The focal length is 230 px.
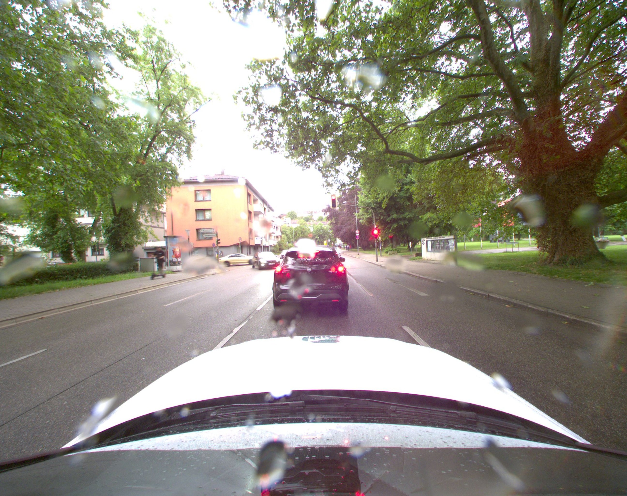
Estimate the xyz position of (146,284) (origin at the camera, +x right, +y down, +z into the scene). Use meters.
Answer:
(-8.45, 1.86, 11.60)

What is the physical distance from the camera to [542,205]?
875 cm

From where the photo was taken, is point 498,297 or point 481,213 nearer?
point 498,297

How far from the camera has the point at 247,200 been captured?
35731 millimetres

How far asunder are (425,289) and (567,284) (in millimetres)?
3899

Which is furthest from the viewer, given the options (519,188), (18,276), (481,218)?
(481,218)

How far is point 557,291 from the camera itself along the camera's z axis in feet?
20.7

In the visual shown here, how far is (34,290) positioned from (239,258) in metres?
17.2

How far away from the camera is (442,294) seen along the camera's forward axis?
737 cm

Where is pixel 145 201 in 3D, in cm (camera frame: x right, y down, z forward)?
(-1122, -289, 1526)

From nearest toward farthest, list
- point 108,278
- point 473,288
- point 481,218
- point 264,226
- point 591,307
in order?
point 591,307 < point 473,288 < point 108,278 < point 481,218 < point 264,226

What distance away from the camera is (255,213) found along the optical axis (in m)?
41.9

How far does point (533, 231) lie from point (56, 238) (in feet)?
95.6

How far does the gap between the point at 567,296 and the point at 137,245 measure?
955 inches

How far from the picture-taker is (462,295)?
7.29 metres

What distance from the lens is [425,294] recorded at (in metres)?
7.49

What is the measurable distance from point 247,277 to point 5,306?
8584mm

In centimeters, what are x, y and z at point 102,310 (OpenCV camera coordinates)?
(-649, 190, 708)

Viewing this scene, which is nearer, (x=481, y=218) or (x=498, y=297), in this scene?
(x=498, y=297)

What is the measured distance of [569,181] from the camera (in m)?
9.10

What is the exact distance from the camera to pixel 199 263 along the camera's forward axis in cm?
3399

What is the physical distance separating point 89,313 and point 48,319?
1.04m
